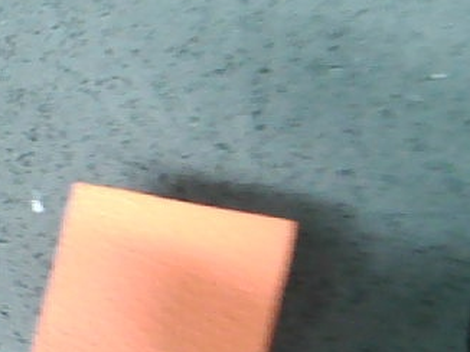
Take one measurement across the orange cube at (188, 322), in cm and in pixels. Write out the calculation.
Real size ≈ 5.7 cm
Endpoints: (48, 289), (269, 342)
Apparent size = sqrt((269 - 48)^2 + (342 - 289)^2) = 227 px
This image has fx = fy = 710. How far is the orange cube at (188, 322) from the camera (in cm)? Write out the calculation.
Distance from the camera = focal length * real size / apparent size = 710 * 5.7 / 227 = 17.8 cm
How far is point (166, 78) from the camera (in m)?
0.257
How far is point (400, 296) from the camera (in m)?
0.236
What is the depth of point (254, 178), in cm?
24.7
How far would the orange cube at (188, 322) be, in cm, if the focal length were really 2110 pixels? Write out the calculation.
Distance from the camera = focal length * real size / apparent size = 2110 * 5.7 / 227 = 53.0 cm
